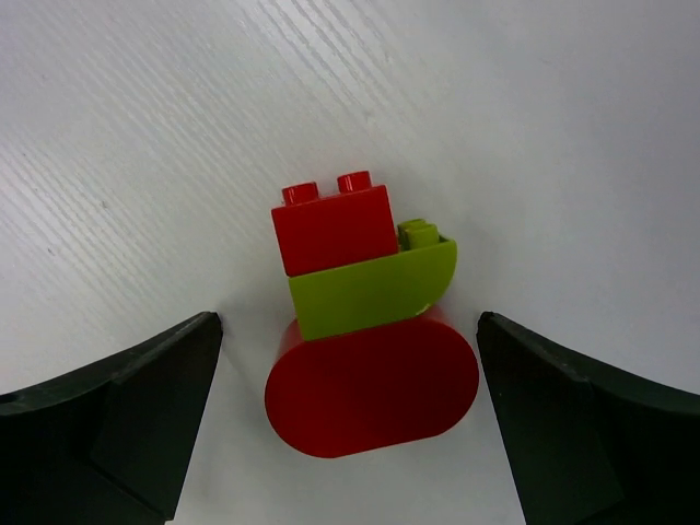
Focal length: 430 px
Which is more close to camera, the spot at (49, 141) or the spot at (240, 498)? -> That would be the spot at (49, 141).
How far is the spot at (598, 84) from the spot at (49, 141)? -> That's roughly 17.9 centimeters.
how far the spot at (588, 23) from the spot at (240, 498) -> ~20.6 centimeters
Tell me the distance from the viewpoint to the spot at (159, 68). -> The spot at (159, 68) sits about 13.5 centimeters away.
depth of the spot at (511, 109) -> Roughly 13.9 centimeters from the viewpoint.
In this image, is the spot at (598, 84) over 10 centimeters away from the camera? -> yes
